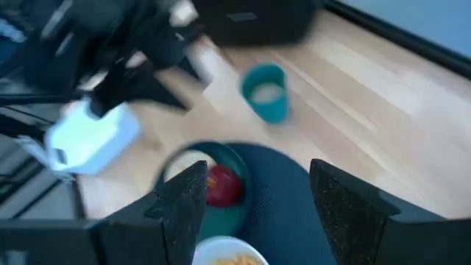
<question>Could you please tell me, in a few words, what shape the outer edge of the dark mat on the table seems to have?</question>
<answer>Round, with a curved edge</answer>
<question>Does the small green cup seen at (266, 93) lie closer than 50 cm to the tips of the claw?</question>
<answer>yep</answer>
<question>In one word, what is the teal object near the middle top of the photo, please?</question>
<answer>Cup</answer>
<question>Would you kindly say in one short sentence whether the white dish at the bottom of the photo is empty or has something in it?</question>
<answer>The white dish has some yellowish pieces in it.</answer>
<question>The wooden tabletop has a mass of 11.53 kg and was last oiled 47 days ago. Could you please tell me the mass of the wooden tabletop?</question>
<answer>11.53 kg</answer>
